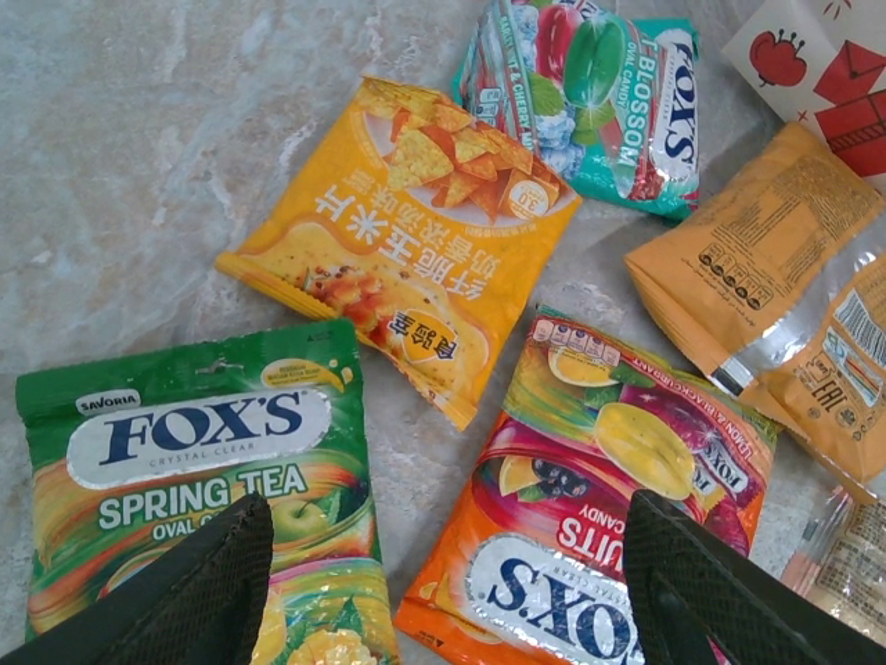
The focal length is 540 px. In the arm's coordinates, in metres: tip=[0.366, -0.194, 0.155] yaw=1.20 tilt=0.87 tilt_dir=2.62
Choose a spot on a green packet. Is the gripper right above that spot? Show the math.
Green packet: pixel (195, 456)
Going straight down, the gripper lands at: (384, 540)
Error right in the image ≈ -0.076 m
Error up in the image ≈ 0.030 m
Image right, in the arm's axes = (cos(yaw), sin(yaw)) = (cos(1.20), sin(1.20)) = (0.362, 0.932)
Image up, in the arm's axes = (-sin(yaw), cos(yaw)) = (-0.932, 0.362)
Move = error right * image right + error up * image up = -0.076 * (0.362, 0.932) + 0.030 * (-0.932, 0.362) = (-0.055, -0.060) m
New position = tip + move = (0.366, -0.194) + (-0.055, -0.060) = (0.311, -0.254) m
Length of the move = sqrt((-0.055)^2 + (-0.060)^2) = 0.081 m
Lined up (within 0.02 m)? 0.081 >= 0.02, so no
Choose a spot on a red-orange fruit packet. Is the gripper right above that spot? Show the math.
Red-orange fruit packet: pixel (609, 513)
Going straight down, the gripper lands at: (384, 540)
Error right in the image ≈ 0.088 m
Error up in the image ≈ 0.010 m
Image right, in the arm's axes = (cos(yaw), sin(yaw)) = (cos(1.20), sin(1.20)) = (0.362, 0.932)
Image up, in the arm's axes = (-sin(yaw), cos(yaw)) = (-0.932, 0.362)
Move = error right * image right + error up * image up = 0.088 * (0.362, 0.932) + 0.010 * (-0.932, 0.362) = (0.023, 0.086) m
New position = tip + move = (0.366, -0.194) + (0.023, 0.086) = (0.389, -0.108) m
Length of the move = sqrt(0.023^2 + 0.086^2) = 0.089 m
Lined up (within 0.02 m)? 0.089 >= 0.02, so no
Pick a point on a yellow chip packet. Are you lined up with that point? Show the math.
Yellow chip packet: pixel (402, 265)
Going straight down, the gripper lands at: (384, 540)
Error right in the image ≈ 0.002 m
Error up in the image ≈ 0.122 m
Image right, in the arm's axes = (cos(yaw), sin(yaw)) = (cos(1.20), sin(1.20)) = (0.362, 0.932)
Image up, in the arm's axes = (-sin(yaw), cos(yaw)) = (-0.932, 0.362)
Move = error right * image right + error up * image up = 0.002 * (0.362, 0.932) + 0.122 * (-0.932, 0.362) = (-0.113, 0.046) m
New position = tip + move = (0.366, -0.194) + (-0.113, 0.046) = (0.253, -0.148) m
Length of the move = sqrt((-0.113)^2 + 0.046^2) = 0.122 m
Lined up (within 0.02 m)? 0.122 >= 0.02, so no
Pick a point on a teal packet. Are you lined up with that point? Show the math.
Teal packet: pixel (597, 85)
Going straight down, the gripper lands at: (384, 540)
Error right in the image ≈ 0.103 m
Error up in the image ≈ 0.229 m
Image right, in the arm's axes = (cos(yaw), sin(yaw)) = (cos(1.20), sin(1.20)) = (0.362, 0.932)
Image up, in the arm's axes = (-sin(yaw), cos(yaw)) = (-0.932, 0.362)
Move = error right * image right + error up * image up = 0.103 * (0.362, 0.932) + 0.229 * (-0.932, 0.362) = (-0.176, 0.179) m
New position = tip + move = (0.366, -0.194) + (-0.176, 0.179) = (0.190, -0.015) m
Length of the move = sqrt((-0.176)^2 + 0.179^2) = 0.251 m
Lined up (within 0.02 m)? 0.251 >= 0.02, so no
